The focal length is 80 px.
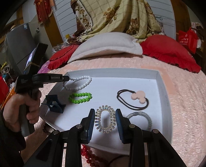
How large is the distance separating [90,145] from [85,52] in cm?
41.9

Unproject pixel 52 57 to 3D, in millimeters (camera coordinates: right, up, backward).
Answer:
(-406, 264, -492)

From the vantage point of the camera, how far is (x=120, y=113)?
0.341 feet

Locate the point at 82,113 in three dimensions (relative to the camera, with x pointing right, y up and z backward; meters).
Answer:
(-0.052, -0.054, -0.184)

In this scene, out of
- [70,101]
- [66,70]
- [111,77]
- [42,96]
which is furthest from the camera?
[66,70]

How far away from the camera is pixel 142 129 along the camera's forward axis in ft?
0.413

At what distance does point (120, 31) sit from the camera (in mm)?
651

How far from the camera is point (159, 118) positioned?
0.420 feet

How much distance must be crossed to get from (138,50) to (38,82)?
35.8cm

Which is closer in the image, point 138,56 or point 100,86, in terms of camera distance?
point 100,86

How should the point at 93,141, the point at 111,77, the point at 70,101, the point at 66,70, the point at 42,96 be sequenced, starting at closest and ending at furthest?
1. the point at 93,141
2. the point at 70,101
3. the point at 111,77
4. the point at 42,96
5. the point at 66,70

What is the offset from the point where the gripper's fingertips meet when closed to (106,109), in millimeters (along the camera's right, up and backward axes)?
(3, 5, -3)

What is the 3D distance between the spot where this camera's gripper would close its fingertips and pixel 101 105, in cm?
5.9

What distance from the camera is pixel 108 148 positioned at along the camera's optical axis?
0.369 feet

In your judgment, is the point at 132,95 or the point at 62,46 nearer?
the point at 132,95

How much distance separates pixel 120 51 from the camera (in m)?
0.312

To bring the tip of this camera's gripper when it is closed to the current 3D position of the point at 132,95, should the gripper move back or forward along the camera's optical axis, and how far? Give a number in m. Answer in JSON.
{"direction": "forward", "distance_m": 0.052}

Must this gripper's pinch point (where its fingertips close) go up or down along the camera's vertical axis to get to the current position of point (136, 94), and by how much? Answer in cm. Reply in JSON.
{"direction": "up", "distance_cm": 2.8}

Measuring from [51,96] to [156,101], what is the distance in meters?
0.275

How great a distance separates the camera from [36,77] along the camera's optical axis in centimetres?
10.8

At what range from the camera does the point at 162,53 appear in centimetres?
26.7

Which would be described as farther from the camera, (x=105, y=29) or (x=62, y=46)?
(x=62, y=46)

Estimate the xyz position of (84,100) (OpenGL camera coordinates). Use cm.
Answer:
(-4.9, -2.4, -20.4)

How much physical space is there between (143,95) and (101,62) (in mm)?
259

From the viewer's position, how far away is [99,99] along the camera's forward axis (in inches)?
7.99

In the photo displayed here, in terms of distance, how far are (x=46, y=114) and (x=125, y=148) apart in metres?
0.249

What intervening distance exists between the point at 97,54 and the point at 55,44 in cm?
132.4
